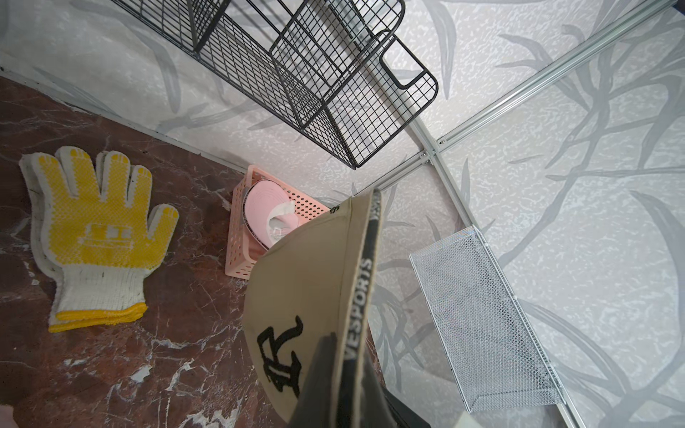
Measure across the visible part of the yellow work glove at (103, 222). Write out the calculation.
Actual span ≈ 20.7 cm
Edge pixels: (96, 168), (117, 322)
Span in the image = √((117 − 96)² + (322 − 168)²) = 155 px
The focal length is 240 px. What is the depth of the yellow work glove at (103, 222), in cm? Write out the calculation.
Distance from the camera = focal length × actual span ÷ span in the image = 240 × 20.7 ÷ 155 = 32.1 cm
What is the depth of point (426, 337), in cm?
70.0
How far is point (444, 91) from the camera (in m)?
0.616
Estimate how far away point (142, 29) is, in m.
0.349
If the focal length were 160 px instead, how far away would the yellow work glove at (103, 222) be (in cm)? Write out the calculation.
Distance from the camera = focal length × actual span ÷ span in the image = 160 × 20.7 ÷ 155 = 21.4 cm
